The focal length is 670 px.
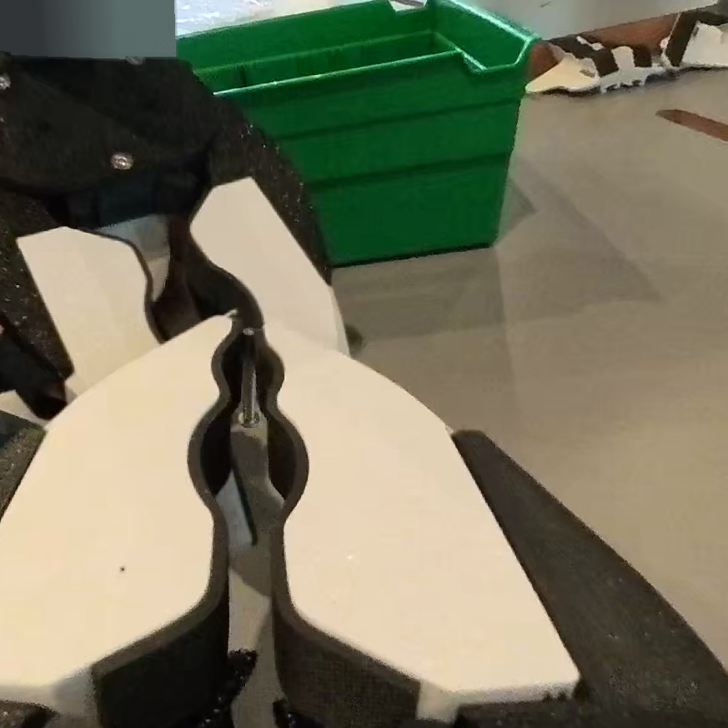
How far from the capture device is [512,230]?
1.314ft

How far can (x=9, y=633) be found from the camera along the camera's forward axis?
0.200 feet

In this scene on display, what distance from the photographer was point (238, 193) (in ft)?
0.61

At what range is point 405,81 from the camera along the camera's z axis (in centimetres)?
31.4

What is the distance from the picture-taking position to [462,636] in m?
0.07

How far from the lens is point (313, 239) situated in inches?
7.38
